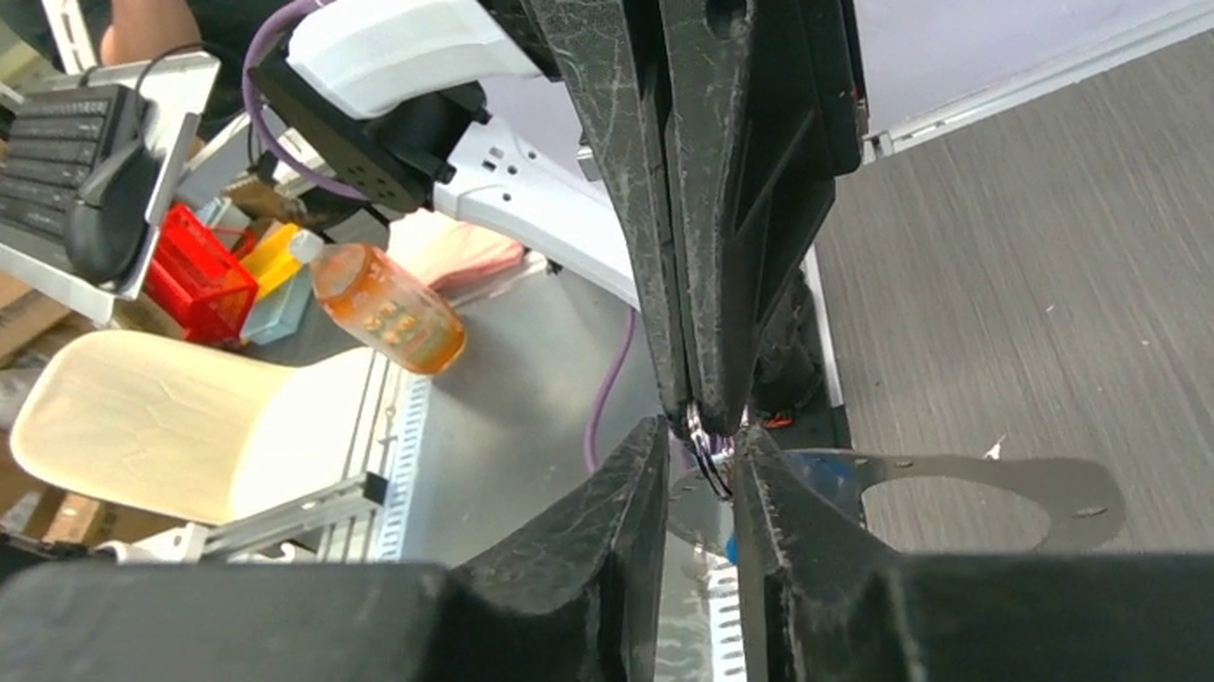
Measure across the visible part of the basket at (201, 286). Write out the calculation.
Physical size ~ 30.1 cm
Edge pixels: (165, 309), (231, 253)
Size in pixels = sqrt((231 - 165)**2 + (309 - 253)**2) = 87 px
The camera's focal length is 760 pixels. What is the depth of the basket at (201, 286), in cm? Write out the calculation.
Depth = focal length * physical size / size in pixels = 760 * 30.1 / 87 = 262.9 cm
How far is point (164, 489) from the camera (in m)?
1.53
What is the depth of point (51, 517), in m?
2.19
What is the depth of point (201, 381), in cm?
163.7
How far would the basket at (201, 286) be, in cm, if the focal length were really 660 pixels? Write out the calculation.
Depth = focal length * physical size / size in pixels = 660 * 30.1 / 87 = 228.3 cm
